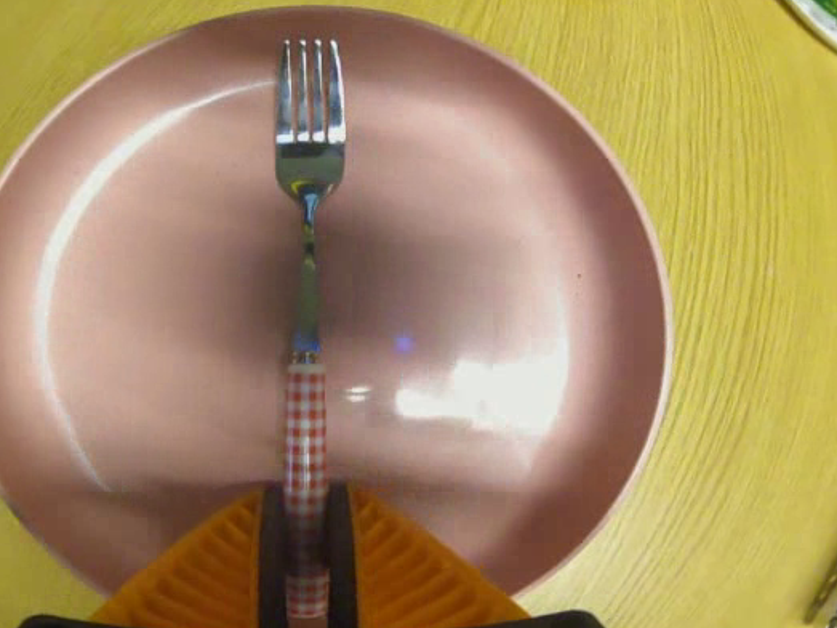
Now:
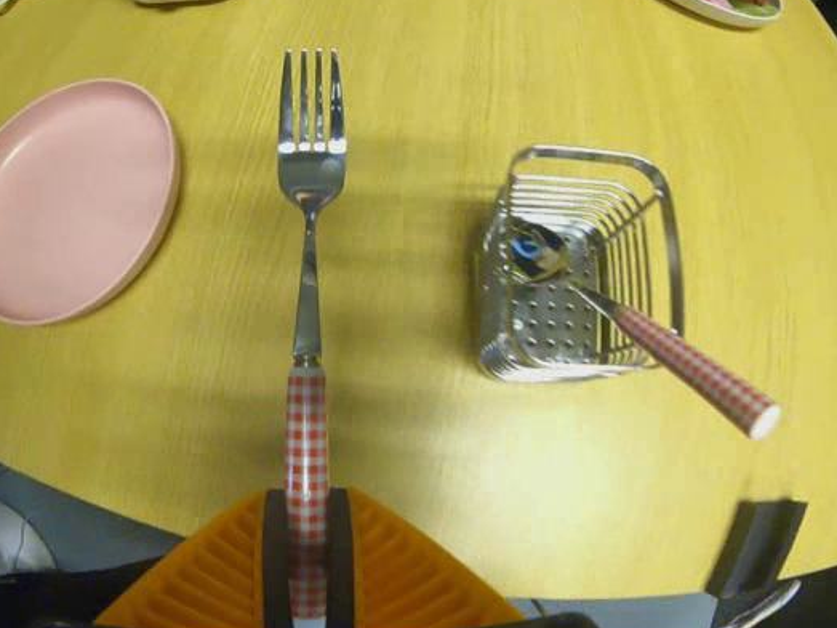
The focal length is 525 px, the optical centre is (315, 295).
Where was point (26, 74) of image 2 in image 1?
out of view
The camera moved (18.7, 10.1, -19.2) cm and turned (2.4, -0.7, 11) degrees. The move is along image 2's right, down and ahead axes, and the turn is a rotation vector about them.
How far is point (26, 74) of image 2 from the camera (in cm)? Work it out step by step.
Match in image 1: out of view, so can't triangulate
Depth by eye ≈ 42.4 cm
